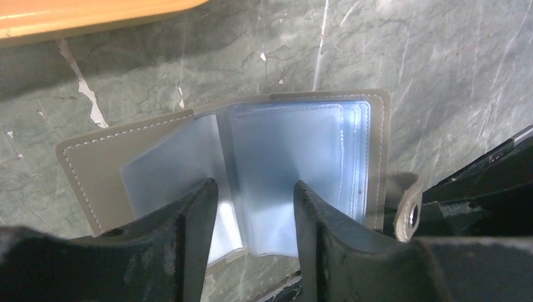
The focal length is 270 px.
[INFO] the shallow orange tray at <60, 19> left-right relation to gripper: Left
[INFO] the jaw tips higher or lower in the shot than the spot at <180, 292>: Higher
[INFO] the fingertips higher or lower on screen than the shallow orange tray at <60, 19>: Lower
